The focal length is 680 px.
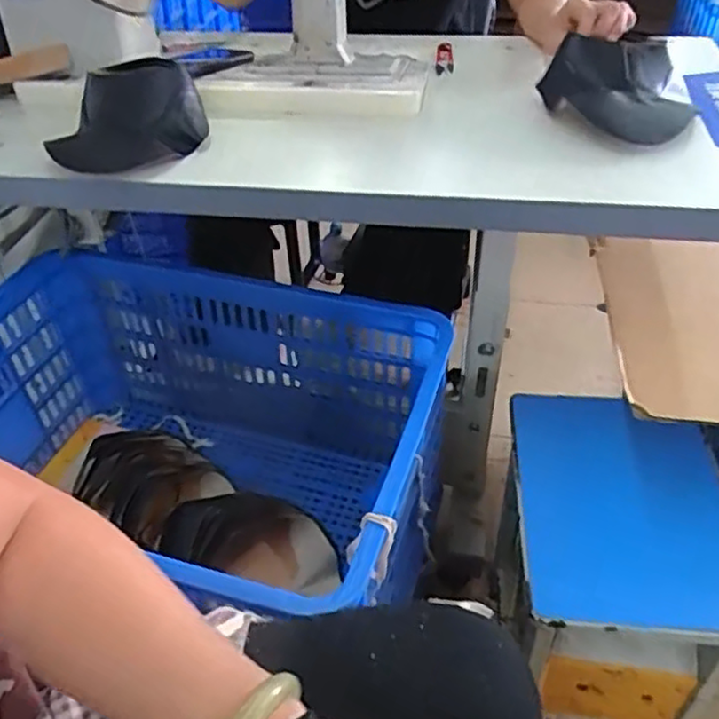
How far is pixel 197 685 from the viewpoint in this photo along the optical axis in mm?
346

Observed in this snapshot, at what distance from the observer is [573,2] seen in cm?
85.9

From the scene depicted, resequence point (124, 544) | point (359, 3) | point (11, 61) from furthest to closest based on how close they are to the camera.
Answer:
point (359, 3) → point (11, 61) → point (124, 544)

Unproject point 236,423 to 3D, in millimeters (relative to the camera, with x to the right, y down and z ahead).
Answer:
(-193, 101, 1064)

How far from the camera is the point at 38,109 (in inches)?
36.27

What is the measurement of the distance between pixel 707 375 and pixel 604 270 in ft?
0.739

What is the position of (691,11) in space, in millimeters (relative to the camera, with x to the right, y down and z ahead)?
(897, -941, 1837)

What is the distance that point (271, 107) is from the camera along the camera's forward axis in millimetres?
859

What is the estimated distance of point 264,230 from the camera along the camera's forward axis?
126.4 centimetres

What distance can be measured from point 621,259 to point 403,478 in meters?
0.438

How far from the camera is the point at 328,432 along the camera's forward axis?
101.7 centimetres

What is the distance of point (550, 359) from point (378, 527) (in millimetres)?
1301

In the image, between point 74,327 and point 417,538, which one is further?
point 74,327

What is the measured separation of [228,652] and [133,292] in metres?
0.678

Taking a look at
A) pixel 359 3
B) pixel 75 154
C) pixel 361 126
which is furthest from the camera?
pixel 359 3

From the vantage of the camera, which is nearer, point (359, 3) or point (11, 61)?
point (11, 61)

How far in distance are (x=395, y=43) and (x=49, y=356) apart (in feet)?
2.271

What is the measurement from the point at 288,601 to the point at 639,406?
39.3 cm

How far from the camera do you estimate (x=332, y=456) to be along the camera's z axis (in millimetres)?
1016

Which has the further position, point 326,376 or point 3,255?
point 3,255

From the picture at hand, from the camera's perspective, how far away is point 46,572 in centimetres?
36.7

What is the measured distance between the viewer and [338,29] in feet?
2.938

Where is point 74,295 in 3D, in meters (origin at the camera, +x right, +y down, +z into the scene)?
(-0.414, -0.093, 0.983)
